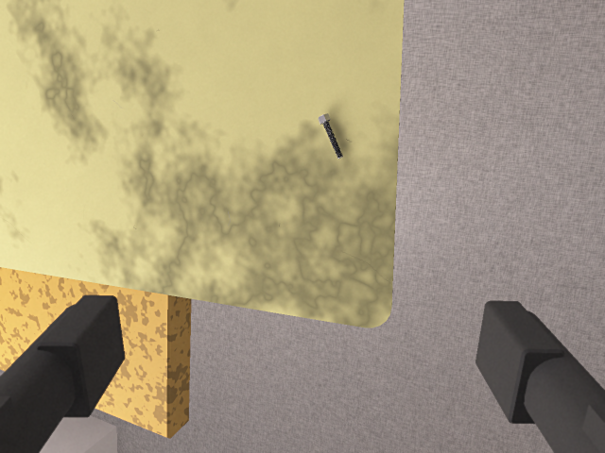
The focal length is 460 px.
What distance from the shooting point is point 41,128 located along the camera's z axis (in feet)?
1.19

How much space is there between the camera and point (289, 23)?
10.54 inches

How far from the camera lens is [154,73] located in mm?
311

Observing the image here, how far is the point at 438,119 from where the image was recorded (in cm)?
108.9

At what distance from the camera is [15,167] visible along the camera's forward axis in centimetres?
38.3

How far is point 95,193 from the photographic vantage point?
354mm

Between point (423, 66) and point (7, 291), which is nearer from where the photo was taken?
point (7, 291)

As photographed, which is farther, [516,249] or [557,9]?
[516,249]

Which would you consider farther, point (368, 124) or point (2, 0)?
point (2, 0)

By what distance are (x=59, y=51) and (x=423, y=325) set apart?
3.525ft

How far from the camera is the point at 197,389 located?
156.4 centimetres

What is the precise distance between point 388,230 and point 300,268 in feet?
0.21

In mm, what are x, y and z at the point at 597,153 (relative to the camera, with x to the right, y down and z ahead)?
(631, -156, 979)

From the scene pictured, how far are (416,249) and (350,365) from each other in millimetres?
401

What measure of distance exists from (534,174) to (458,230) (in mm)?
212

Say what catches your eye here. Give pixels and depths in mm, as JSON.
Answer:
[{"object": "bolt", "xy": [331, 135], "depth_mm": 267}]

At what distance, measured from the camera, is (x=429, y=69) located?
1.07 metres

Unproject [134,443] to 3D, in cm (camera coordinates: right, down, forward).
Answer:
(-63.8, 82.5, 174.5)
